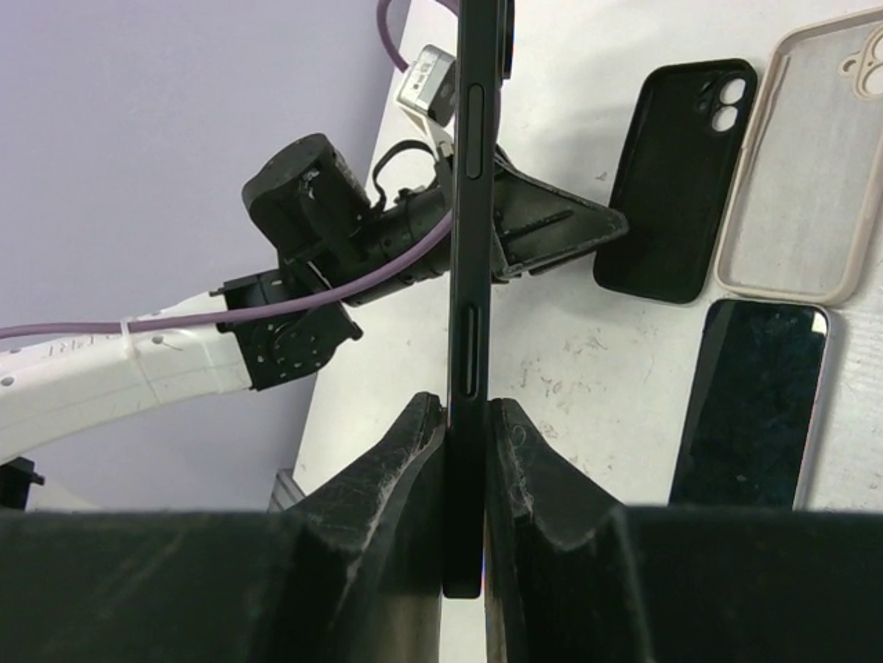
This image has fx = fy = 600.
From the camera's point of view, is the black case at pixel (678, 159) or the beige case at pixel (824, 125) farther away?

That would be the black case.

